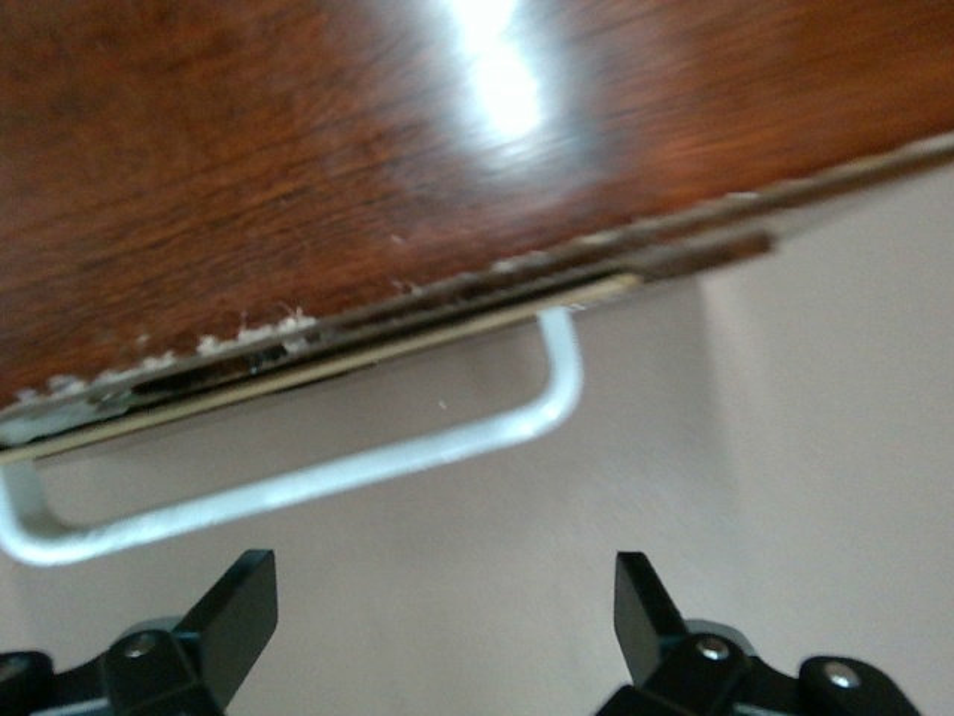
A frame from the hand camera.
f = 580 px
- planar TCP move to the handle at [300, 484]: Left 3.9 cm, up 3.1 cm
